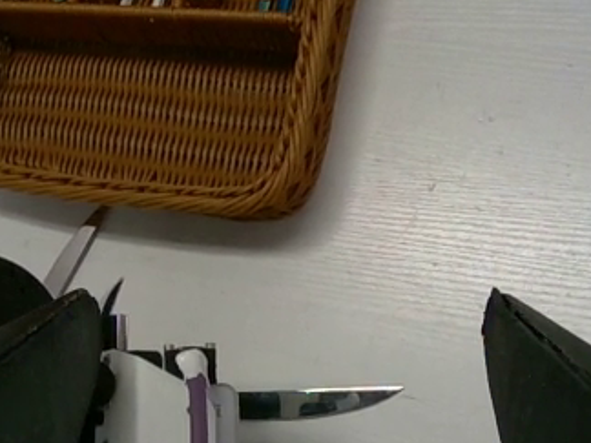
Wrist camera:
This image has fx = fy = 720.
In this picture, how far from the camera is the spot at pixel 548,278? In millimetres, please.
About 407 mm

Pick the nearer of the spot at pixel 309,82 and the spot at pixel 30,241.
The spot at pixel 309,82

What's the distance from my viewpoint to the spot at pixel 245,299? In millimetres, please.
About 466 mm

How far away from the viewer does the spot at pixel 270,70 sit? In millimetres, please.
About 501 mm

Is the spot at pixel 555,283 more distant from the camera than 200 mm? Yes or no?
Yes

At what distance from the camera does the spot at pixel 51,55 appear? In millimetres, please.
About 555 mm

Distance, the spot at pixel 548,278 to the spot at pixel 270,70? In millimetres, please.
About 234 mm

